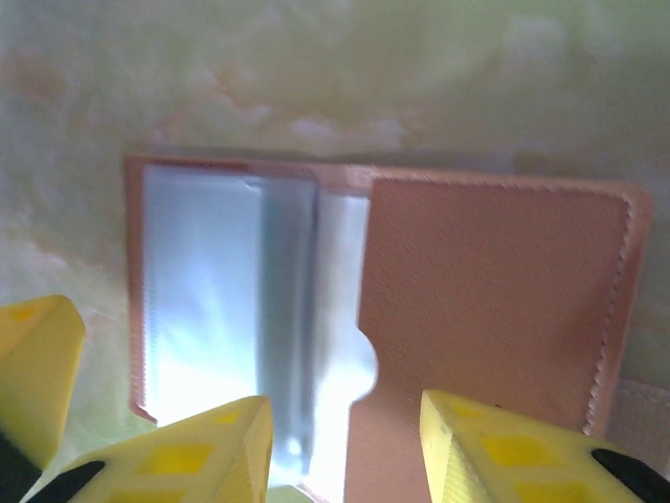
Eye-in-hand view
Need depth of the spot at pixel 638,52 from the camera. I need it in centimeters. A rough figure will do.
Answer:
8cm.
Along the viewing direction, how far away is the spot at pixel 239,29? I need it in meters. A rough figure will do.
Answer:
0.13m.
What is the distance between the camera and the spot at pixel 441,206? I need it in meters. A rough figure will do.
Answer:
0.10m.
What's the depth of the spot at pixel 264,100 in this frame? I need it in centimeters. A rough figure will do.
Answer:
13cm.
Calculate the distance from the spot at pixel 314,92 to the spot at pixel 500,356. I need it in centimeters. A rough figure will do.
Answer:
9cm.
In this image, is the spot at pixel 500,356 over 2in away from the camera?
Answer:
Yes.
